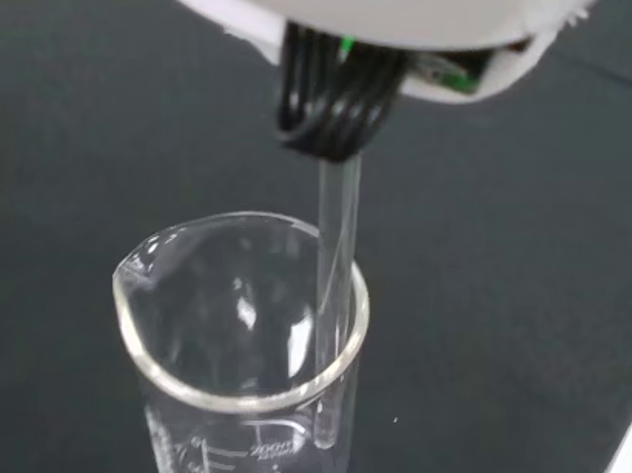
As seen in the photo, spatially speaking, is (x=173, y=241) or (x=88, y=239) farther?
(x=88, y=239)

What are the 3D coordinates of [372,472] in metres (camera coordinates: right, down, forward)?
(0.020, 0.084, 0.329)

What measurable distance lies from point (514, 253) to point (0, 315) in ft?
0.694

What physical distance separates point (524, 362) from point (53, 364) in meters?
0.181

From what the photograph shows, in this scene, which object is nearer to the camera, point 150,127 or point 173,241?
point 173,241

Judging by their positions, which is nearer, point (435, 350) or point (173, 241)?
point (173, 241)

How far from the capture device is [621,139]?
0.448 m

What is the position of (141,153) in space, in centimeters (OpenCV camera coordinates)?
(-8.1, -3.8, 43.6)

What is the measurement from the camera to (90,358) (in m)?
0.359

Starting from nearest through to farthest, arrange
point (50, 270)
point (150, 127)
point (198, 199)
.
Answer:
point (50, 270) < point (198, 199) < point (150, 127)

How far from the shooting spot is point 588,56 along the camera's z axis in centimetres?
49.0

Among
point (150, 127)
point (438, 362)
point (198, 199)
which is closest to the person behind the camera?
point (438, 362)

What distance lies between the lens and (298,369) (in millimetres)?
304

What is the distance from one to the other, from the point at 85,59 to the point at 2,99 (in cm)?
4.7

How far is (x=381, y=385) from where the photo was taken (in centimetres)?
35.4

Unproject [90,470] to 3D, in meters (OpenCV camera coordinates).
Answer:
(-0.079, 0.082, 0.328)

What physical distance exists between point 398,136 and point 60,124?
6.26 inches

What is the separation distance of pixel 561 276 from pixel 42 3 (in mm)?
309

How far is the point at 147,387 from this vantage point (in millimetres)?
254

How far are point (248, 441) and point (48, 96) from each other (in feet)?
0.879

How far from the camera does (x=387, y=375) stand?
357 millimetres

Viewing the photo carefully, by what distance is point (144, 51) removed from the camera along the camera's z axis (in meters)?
0.486

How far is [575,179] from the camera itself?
43.0 centimetres
